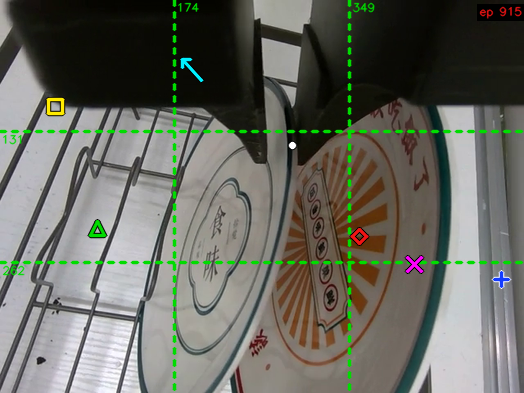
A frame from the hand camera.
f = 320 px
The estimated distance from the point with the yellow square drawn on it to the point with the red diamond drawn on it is 292 mm.
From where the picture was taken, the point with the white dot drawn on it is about 122 mm away.
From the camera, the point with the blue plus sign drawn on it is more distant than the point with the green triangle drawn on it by 68 mm.
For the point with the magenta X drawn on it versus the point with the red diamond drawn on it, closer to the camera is the point with the magenta X drawn on it.
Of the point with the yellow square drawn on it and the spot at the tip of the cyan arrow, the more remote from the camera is the point with the yellow square drawn on it.
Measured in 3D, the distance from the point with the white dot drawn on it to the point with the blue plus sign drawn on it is 326 mm.
